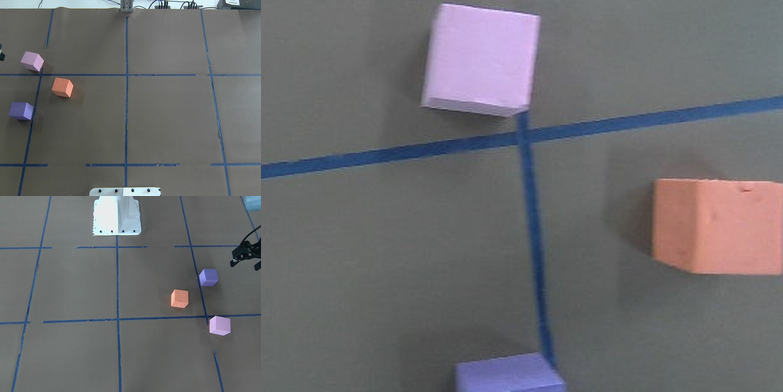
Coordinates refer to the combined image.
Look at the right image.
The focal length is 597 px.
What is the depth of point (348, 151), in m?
0.418
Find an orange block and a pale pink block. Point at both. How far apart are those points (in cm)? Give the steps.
Orange block: at (719, 224), depth ≈ 38.2 cm
Pale pink block: at (478, 58), depth ≈ 37.0 cm
Difference in the image plane ≈ 18.7 cm
Depth difference = 38.2 − 37.0 = 1.2 cm
Total distance = √(difference in the image plane² + depth difference²) = √(18.7² + 1.2²) = 18.7 cm
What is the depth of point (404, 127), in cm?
42.3
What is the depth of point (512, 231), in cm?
42.8
